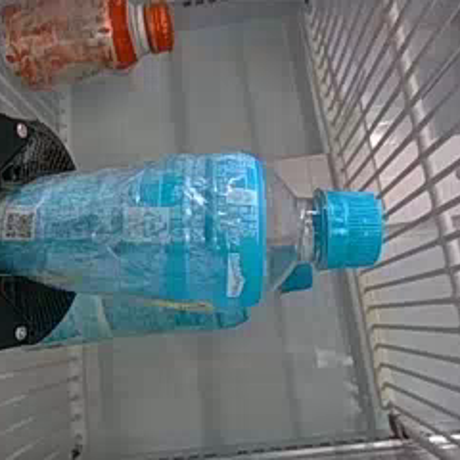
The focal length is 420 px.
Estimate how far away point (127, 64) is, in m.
0.326
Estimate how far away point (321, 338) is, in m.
0.406
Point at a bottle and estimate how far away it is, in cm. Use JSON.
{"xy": [69, 39], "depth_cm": 30.8}
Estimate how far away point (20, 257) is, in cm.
14.3
